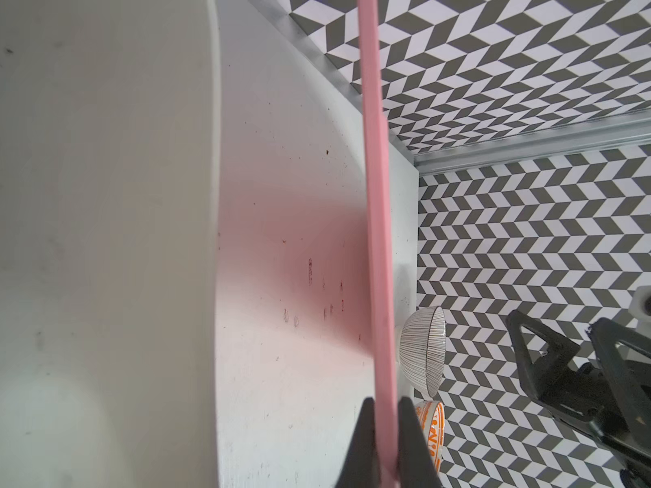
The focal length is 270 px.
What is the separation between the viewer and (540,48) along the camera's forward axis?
305 mm

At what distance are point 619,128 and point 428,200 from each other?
0.312 meters

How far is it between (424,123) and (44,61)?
473mm

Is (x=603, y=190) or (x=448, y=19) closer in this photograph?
(x=448, y=19)

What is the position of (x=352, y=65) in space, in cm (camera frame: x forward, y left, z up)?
(29.7, -2.9, 17.9)

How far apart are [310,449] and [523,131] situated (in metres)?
0.623

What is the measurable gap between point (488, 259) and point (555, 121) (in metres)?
0.257

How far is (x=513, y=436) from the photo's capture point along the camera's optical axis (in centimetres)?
58.2

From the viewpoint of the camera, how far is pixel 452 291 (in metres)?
0.635

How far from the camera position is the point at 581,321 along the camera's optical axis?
524 mm

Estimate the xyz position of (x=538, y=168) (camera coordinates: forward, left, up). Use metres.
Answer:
(0.544, -0.407, 0.136)

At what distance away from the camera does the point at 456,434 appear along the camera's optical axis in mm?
637

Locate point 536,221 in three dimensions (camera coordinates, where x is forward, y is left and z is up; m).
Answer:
(0.552, -0.410, 0.040)

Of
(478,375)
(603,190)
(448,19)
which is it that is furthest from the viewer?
(478,375)

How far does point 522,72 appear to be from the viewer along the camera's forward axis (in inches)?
13.62

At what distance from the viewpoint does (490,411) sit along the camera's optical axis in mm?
602

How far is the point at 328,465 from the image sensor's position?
1.058 feet

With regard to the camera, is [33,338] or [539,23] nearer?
[33,338]

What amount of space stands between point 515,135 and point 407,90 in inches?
11.49

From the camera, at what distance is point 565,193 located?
0.526m

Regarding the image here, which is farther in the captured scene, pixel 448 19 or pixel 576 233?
pixel 576 233

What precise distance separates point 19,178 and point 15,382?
0.069 meters

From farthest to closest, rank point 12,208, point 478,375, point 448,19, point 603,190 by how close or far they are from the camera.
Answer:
point 478,375, point 603,190, point 448,19, point 12,208
